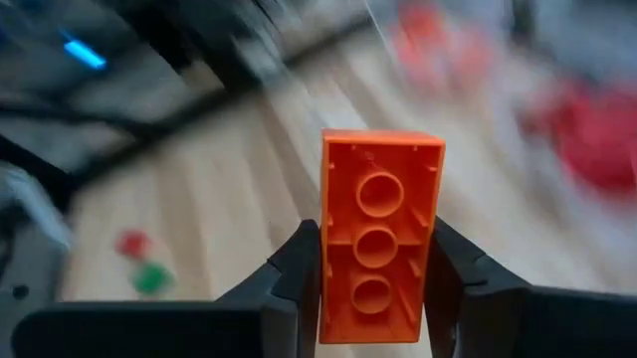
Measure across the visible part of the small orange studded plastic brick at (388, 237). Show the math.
Real span ≈ 2.9 cm
Endpoints: (321, 236), (429, 239)
Apparent span = √((429 − 321)² + (239 − 236)²) = 108 px
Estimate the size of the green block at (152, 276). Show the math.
Real span ≈ 4.6 cm
Endpoints: (137, 291), (163, 266)
Apparent span = √((163 − 137)² + (291 − 266)²) = 36 px
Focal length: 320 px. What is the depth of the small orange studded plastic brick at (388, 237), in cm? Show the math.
Distance from the camera = focal length × real span ÷ apparent span = 320 × 2.9 ÷ 108 = 8.6 cm
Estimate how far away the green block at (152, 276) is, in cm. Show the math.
Distance from the camera = focal length × real span ÷ apparent span = 320 × 4.6 ÷ 36 = 40.9 cm
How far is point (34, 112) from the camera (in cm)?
45.2
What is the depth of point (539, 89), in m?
0.374
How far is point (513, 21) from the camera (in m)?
0.428
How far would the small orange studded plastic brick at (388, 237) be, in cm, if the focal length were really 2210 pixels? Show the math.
Distance from the camera = focal length × real span ÷ apparent span = 2210 × 2.9 ÷ 108 = 59.3 cm
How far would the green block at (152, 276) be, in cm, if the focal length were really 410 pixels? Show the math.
Distance from the camera = focal length × real span ÷ apparent span = 410 × 4.6 ÷ 36 = 52.4 cm
